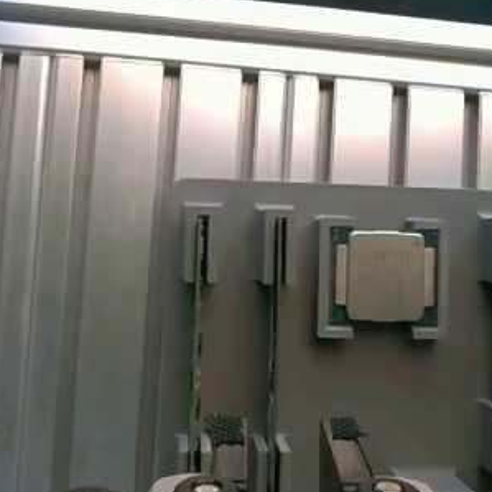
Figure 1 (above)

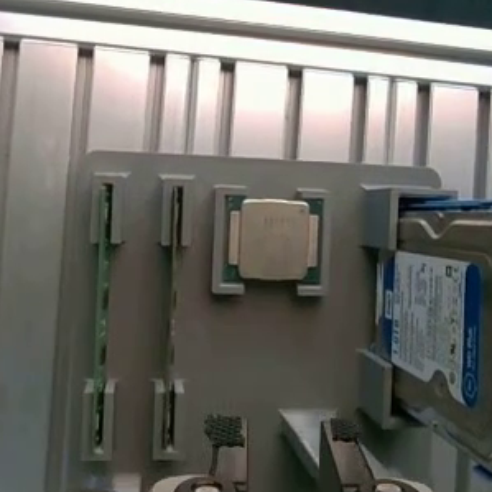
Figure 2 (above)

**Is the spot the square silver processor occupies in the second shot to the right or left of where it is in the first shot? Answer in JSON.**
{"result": "left"}

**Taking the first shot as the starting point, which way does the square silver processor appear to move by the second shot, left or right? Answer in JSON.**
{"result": "left"}

